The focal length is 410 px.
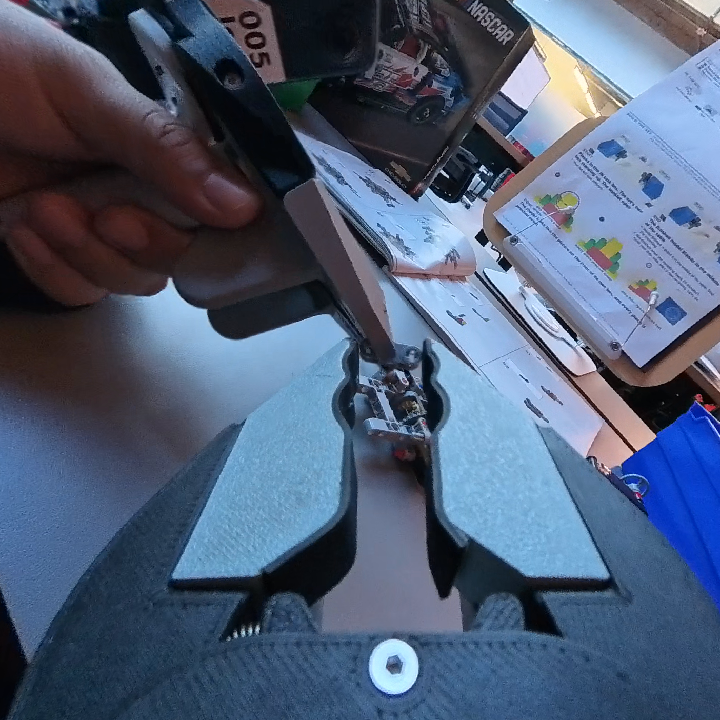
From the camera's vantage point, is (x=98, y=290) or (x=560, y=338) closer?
(x=98, y=290)

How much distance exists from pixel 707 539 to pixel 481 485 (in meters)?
0.343

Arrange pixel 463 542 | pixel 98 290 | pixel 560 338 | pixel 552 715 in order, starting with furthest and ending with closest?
pixel 560 338 → pixel 98 290 → pixel 463 542 → pixel 552 715

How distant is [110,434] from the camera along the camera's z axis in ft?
0.532

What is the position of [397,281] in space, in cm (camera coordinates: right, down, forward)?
(4.1, -7.5, 41.2)

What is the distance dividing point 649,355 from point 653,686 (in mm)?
559

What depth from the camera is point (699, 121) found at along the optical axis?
0.548 meters

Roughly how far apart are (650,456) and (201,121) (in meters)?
0.483

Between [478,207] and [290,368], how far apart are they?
422.1 centimetres

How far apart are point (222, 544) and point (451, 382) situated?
6.6cm

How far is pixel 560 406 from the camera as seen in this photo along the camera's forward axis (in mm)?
443

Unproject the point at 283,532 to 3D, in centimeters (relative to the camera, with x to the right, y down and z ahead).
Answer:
(-1.2, 3.0, 7.0)

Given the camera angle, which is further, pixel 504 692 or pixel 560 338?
pixel 560 338

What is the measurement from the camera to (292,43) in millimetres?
200

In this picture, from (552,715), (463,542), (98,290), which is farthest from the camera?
(98,290)

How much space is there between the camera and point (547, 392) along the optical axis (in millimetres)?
449

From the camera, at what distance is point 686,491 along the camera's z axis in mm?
335

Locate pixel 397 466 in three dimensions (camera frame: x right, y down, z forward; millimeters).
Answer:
(24, 64, 237)

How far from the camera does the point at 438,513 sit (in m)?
0.071

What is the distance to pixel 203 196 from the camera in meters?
0.141

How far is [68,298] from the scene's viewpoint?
0.571 feet

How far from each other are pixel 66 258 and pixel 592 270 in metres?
0.561
